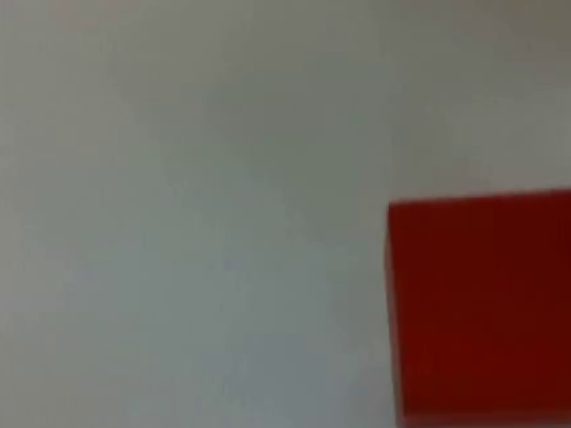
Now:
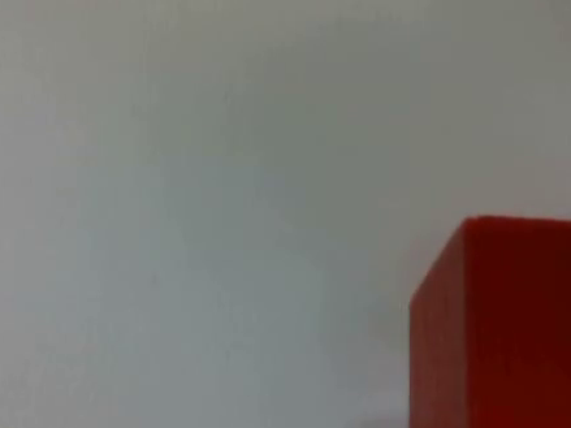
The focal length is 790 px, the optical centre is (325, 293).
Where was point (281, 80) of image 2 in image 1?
[293, 138]
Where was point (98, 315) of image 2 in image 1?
[185, 313]
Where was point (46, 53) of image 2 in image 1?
[132, 140]
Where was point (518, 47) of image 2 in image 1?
[460, 94]
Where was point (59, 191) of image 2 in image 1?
[151, 233]
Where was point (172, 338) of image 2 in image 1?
[235, 324]
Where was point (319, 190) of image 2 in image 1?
[325, 213]
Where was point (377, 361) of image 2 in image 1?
[375, 327]
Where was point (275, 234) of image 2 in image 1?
[297, 247]
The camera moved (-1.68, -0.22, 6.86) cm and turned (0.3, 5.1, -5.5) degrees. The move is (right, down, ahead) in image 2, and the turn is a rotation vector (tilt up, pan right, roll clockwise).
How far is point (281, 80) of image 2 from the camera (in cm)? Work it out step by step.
Match in image 1: (293, 138)
Lens distortion: small
Corrected for the turn = (293, 138) rotated by (-0.3, -5.1, 5.5) degrees = (237, 136)
Shift in y = 136 - 80 = 56 px
Pixels from centre = 136 - 293 = -157 px
Depth = (focal length * move down - pixels from centre * move ahead) / shift = (790 * (-0.22) - (-157) * 6.86) / 56 = (-173.8 - (-1077.02)) / 56 = 903.22 / 56 = 16.1 cm
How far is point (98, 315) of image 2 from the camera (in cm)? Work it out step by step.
Match in image 1: (185, 313)
Lens distortion: small
Corrected for the turn = (185, 313) rotated by (-0.3, -5.1, 5.5) degrees = (110, 300)
Shift in y = 300 - 315 = -15 px
Pixels from centre = 300 - 293 = 7 px
Depth = (focal length * move down - pixels from centre * move ahead) / shift = (790 * (-0.22) - 7 * 6.86) / (-15) = (-173.8 - 48.02) / (-15) = -221.82 / (-15) = 14.8 cm
